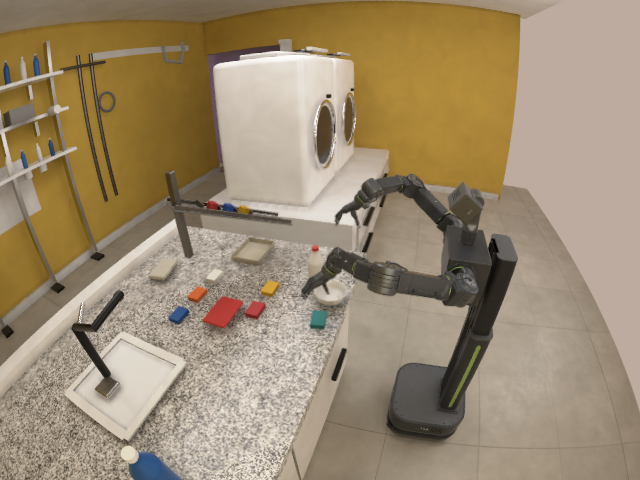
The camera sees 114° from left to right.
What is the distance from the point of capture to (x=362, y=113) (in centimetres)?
476.2

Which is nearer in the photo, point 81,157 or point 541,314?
point 541,314

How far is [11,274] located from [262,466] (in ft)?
11.89

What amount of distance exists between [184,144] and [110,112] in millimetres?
1689

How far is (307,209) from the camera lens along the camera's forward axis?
2988 millimetres

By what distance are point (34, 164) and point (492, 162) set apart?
607.7 cm

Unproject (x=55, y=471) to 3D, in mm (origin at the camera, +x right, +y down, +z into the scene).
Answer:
(-917, 802, 626)

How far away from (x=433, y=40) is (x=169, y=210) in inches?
187.17

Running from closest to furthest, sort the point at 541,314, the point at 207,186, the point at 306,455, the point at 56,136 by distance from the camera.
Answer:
the point at 306,455
the point at 541,314
the point at 56,136
the point at 207,186

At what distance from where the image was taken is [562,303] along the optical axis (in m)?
2.52

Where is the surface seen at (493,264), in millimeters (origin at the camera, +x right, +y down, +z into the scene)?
(663, 94, 1102)

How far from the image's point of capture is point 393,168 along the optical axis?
5058 millimetres

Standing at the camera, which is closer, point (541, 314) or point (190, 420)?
point (190, 420)

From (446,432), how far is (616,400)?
159.1 cm

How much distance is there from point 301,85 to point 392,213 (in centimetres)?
234.6

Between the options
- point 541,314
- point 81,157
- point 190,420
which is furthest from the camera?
point 81,157

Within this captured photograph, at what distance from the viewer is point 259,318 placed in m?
1.37

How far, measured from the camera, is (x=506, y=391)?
6.005 feet

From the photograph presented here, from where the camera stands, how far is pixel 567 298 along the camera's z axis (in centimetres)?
257.3

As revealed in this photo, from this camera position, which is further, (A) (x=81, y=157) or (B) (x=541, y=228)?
(B) (x=541, y=228)

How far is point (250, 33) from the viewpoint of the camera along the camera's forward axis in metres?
4.56

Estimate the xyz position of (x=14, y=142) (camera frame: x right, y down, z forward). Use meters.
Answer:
(-3.268, -1.043, 2.204)

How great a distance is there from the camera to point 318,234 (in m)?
2.84
